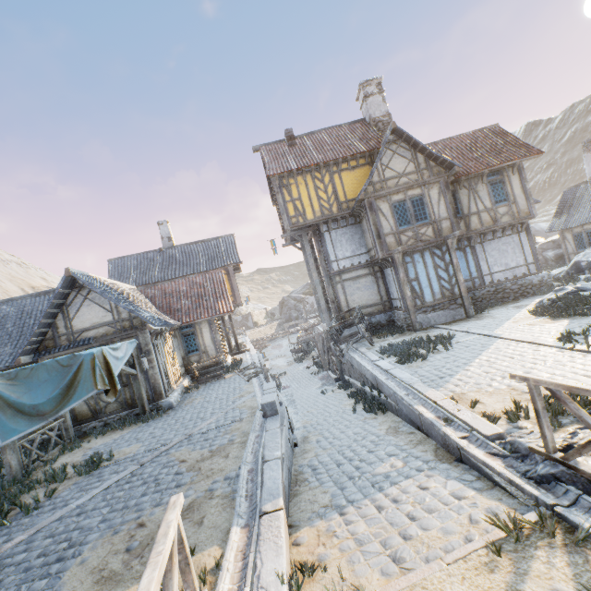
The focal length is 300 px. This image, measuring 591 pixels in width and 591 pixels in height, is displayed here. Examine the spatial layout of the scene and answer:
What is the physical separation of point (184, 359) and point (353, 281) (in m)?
10.9

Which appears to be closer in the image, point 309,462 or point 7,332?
point 309,462

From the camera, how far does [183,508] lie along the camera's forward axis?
16.8ft

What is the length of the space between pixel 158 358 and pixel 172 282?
7901 millimetres

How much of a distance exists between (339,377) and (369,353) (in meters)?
7.44

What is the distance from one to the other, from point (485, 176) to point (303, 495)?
1717 cm

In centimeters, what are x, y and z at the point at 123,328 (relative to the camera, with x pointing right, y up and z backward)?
(-725, -138, -1244)

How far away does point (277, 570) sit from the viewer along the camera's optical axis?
128 inches

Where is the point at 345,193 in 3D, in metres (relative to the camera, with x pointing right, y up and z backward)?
(2.83, 5.73, -16.59)

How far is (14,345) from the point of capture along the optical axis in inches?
475

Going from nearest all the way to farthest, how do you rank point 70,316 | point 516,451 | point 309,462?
point 516,451
point 309,462
point 70,316

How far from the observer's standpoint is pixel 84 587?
3.94 m

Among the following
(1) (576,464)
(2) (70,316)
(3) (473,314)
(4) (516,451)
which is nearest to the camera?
(1) (576,464)

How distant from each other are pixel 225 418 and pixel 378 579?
687 centimetres

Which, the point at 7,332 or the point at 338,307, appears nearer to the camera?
the point at 7,332

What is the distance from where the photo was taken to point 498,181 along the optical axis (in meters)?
15.6

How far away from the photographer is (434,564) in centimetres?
293

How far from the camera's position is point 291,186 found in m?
16.5

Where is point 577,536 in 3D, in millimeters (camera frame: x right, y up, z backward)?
(2614, -2229, -2738)

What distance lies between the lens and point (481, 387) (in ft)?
21.9

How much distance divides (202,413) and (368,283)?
36.6 feet

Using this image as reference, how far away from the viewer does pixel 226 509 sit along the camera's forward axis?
4785 millimetres
